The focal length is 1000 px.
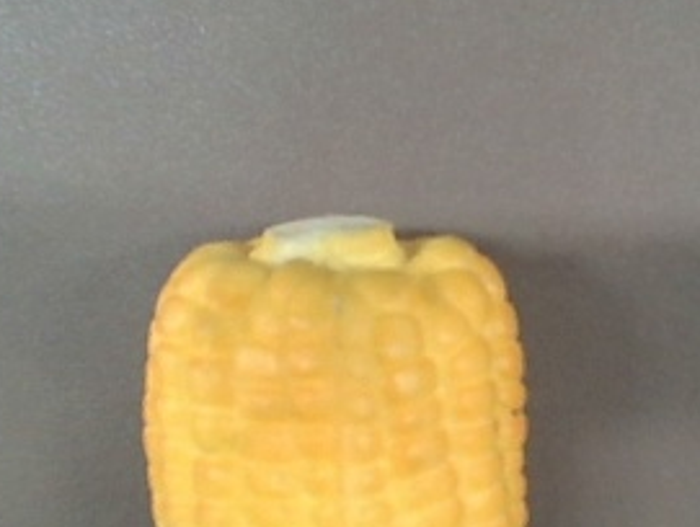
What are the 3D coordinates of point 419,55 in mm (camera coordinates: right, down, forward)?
(11, -31, 152)

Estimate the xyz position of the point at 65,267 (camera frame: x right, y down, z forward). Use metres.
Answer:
(-0.045, 0.001, 0.163)

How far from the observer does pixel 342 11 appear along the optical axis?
0.153 meters

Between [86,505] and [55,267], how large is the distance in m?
0.040

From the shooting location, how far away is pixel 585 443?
156 millimetres

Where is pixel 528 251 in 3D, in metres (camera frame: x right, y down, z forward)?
(0.028, -0.002, 0.153)

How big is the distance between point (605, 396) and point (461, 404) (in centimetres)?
4.1

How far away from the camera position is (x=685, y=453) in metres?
0.154

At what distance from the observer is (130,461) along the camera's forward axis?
0.165 meters

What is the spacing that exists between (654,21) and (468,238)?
4.3 cm

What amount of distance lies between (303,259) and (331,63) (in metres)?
0.038

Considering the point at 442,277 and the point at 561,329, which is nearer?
the point at 442,277

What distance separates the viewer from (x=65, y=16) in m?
0.158

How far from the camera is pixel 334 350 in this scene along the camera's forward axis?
121 mm

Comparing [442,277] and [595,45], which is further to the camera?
[595,45]

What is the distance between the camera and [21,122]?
16.1 cm

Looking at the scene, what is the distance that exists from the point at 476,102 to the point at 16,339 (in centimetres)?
8.3

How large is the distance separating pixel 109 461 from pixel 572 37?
0.100 m

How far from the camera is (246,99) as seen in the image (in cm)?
15.6

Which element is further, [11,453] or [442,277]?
[11,453]

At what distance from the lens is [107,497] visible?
0.167 meters
